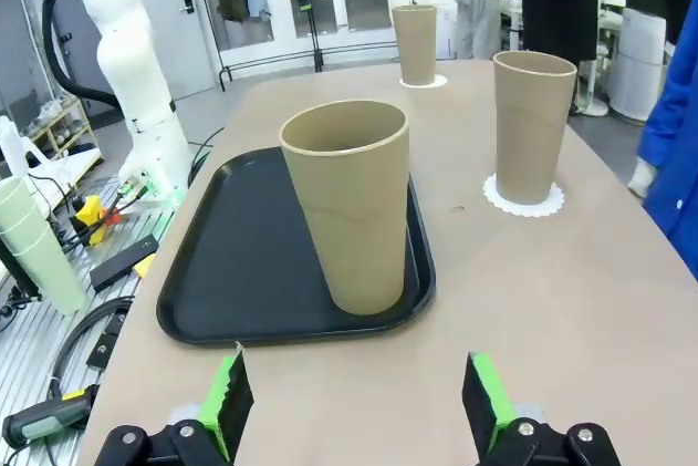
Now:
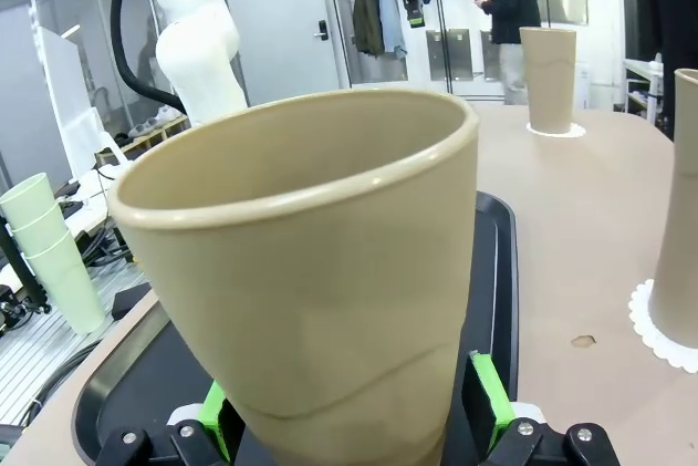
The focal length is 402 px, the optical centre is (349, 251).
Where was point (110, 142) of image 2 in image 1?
[30, 145]
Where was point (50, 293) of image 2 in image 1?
[39, 283]
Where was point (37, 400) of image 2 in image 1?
[54, 376]
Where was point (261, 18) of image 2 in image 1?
hidden
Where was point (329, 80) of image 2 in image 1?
[197, 49]
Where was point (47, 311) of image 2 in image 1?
[39, 299]
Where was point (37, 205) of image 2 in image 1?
[21, 206]
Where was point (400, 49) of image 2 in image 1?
[265, 12]
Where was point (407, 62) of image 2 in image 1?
[272, 24]
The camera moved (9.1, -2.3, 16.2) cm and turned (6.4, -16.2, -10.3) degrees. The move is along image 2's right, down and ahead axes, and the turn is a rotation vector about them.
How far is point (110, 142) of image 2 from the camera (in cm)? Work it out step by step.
Same point in image 1: (30, 145)
Lens distortion: too large to triangulate
Depth by eye ≈ 97.0 cm
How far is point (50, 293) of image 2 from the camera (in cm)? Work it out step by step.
Same point in image 1: (39, 283)
Lens distortion: too large to triangulate
Depth by eye ≈ 47.9 cm
